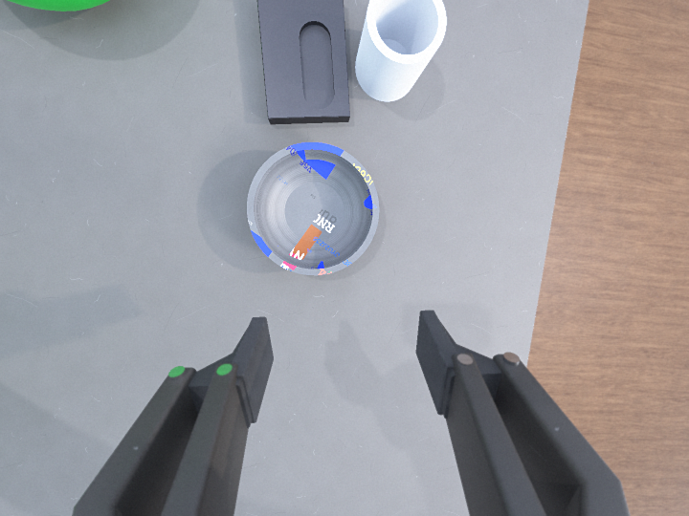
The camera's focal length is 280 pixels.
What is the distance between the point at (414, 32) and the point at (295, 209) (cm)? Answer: 14.9 cm
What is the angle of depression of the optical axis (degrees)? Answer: 82°
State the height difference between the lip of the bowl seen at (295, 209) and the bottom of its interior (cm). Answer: 2.3 cm
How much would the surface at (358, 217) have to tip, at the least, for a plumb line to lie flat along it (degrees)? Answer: 52°
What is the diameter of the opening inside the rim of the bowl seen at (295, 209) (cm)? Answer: 8.3 cm
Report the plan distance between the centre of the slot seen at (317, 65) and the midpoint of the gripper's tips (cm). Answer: 16.3 cm
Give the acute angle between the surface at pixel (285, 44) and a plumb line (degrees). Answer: 90°
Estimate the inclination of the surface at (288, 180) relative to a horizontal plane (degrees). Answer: 32°
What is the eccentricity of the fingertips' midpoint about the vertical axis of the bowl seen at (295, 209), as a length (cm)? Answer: 6.0 cm
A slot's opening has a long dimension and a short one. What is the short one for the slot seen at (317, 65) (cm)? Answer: 2.2 cm
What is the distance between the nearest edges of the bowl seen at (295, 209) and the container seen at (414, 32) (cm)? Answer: 5.3 cm
